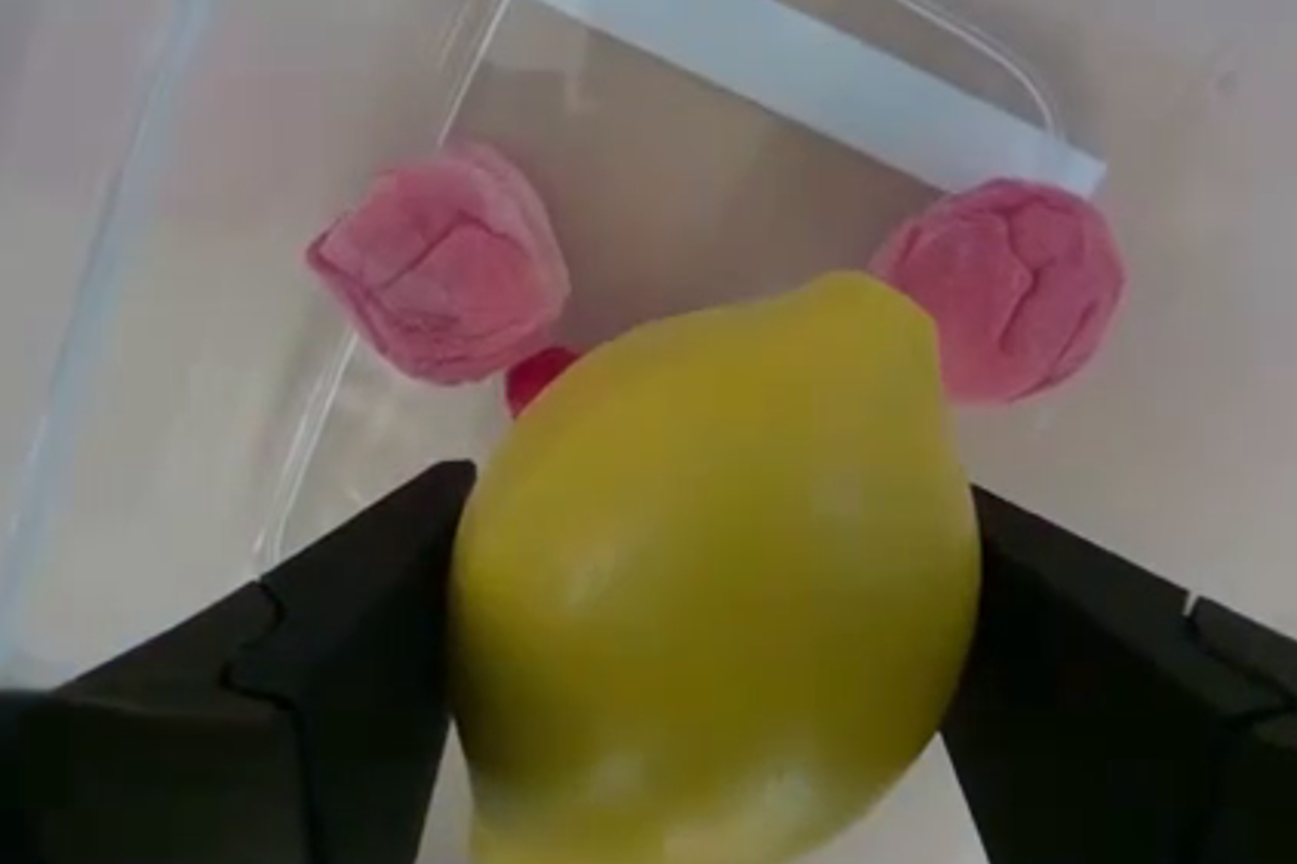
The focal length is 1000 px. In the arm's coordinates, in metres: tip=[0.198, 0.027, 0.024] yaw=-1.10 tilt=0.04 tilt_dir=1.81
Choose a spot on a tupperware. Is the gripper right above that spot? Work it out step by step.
Tupperware: pixel (597, 176)
Going straight down, the gripper lands at: (666, 512)
Offset right in the image ≈ -0.008 m
Offset up in the image ≈ 0.031 m
Image right, in the arm's axes = (cos(yaw), sin(yaw)) = (cos(-1.10), sin(-1.10)) = (0.454, -0.891)
Image up, in the arm's axes = (-sin(yaw), cos(yaw)) = (0.891, 0.454)
Move = offset right * image right + offset up * image up = -0.008 * (0.454, -0.891) + 0.031 * (0.891, 0.454) = (0.024, 0.021) m
New position = tip + move = (0.198, 0.027) + (0.024, 0.021) = (0.222, 0.048) m
Distance to move = sqrt(0.024^2 + 0.021^2) = 0.032 m
Lined up (within 0.02 m)? 0.032 >= 0.02, so no
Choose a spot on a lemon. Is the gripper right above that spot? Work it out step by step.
Lemon: pixel (717, 582)
Going straight down, the gripper lands at: (666, 512)
Offset right in the image ≈ 0.002 m
Offset up in the image ≈ 0.013 m (measured in the arm's xy plane; from this camera angle, the point appears below the landing spot)
Image right, in the arm's axes = (cos(yaw), sin(yaw)) = (cos(-1.10), sin(-1.10)) = (0.454, -0.891)
Image up, in the arm's axes = (-sin(yaw), cos(yaw)) = (0.891, 0.454)
Move = offset right * image right + offset up * image up = 0.002 * (0.454, -0.891) + 0.013 * (0.891, 0.454) = (0.012, 0.004) m
New position = tip + move = (0.198, 0.027) + (0.012, 0.004) = (0.210, 0.031) m
Distance to move = sqrt(0.012^2 + 0.004^2) = 0.013 m
Lined up (within 0.02 m)? 0.013 < 0.02, so yes
